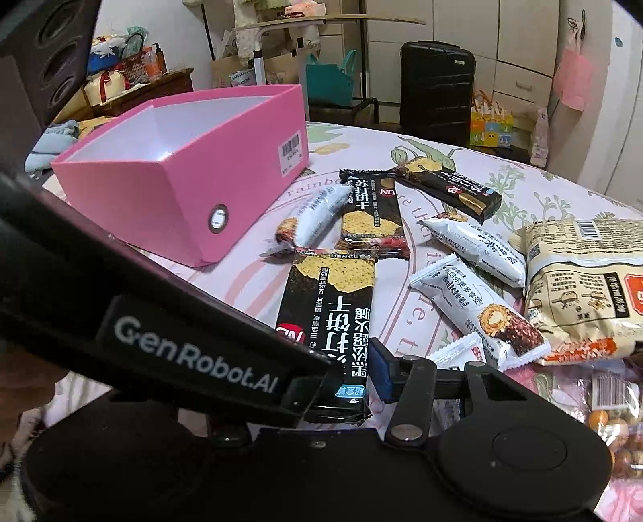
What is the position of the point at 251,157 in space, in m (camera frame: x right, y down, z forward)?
(-0.058, -0.106, 0.247)

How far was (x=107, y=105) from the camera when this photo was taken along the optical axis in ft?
2.741

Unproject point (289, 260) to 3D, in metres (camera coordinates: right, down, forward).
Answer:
(-0.022, -0.013, 0.249)

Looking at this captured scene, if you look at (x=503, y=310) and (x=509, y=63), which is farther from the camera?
(x=509, y=63)

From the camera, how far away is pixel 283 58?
1.222 m

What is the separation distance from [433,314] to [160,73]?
4.812 feet

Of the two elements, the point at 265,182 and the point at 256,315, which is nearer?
the point at 256,315

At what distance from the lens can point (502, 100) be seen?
122.1 cm

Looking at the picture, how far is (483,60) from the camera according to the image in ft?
3.640

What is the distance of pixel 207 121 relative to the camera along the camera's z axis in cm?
38.0

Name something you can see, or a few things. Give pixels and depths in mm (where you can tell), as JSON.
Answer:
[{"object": "black cracker packet", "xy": [334, 296]}, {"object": "black suitcase", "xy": [437, 87], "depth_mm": 1165}, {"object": "open pink box", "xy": [181, 193], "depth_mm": 194}]

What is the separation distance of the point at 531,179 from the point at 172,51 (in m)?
1.887

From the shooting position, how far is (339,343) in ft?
0.437

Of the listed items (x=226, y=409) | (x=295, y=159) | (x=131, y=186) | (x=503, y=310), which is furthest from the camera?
(x=295, y=159)

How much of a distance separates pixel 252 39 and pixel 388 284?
57.55 inches

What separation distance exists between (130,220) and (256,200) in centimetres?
13.1

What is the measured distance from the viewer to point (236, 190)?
0.244 meters

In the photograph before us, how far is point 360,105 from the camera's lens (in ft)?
4.463
